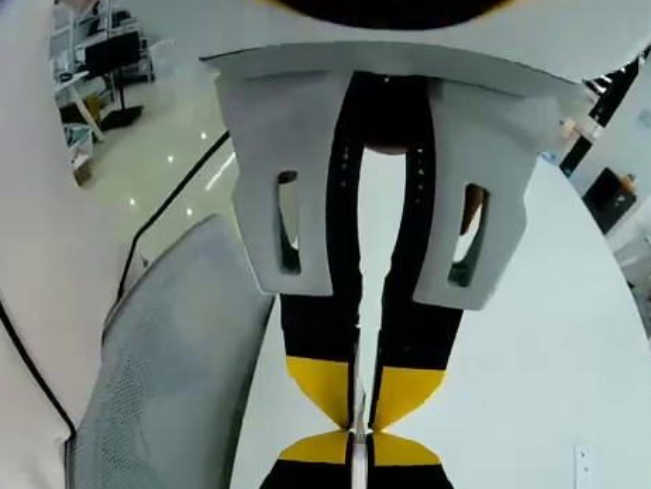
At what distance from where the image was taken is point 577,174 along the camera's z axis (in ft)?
7.29

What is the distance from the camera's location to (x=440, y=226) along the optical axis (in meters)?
0.07

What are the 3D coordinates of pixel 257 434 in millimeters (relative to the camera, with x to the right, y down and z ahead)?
(-88, 220, 294)

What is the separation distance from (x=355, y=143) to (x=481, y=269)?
4.7 centimetres

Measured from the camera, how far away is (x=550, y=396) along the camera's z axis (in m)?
0.37

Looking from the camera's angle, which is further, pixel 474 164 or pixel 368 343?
pixel 368 343

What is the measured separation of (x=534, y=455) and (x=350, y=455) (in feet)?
1.53

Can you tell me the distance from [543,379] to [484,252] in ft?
1.75

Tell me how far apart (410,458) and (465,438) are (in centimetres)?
35.7

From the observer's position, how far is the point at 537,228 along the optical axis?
0.72 meters

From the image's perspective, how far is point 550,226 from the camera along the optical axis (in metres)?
0.75

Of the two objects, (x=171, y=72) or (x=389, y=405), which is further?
(x=171, y=72)

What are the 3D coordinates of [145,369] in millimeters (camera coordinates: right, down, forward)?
(-182, 114, 236)

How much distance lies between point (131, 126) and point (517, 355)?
11.290ft

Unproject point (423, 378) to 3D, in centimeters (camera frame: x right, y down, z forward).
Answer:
(3.1, 4.2, 8.3)

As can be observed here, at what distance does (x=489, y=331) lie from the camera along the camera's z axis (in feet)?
1.46

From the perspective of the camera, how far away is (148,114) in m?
2.61

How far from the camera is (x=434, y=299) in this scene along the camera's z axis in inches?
2.96

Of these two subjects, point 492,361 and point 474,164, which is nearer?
point 474,164

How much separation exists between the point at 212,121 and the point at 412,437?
299.9cm

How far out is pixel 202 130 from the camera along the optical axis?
2.48 m

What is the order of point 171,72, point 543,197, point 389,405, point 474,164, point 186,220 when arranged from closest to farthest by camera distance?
point 474,164
point 389,405
point 543,197
point 186,220
point 171,72

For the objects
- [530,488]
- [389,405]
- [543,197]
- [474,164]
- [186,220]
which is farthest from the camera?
[186,220]
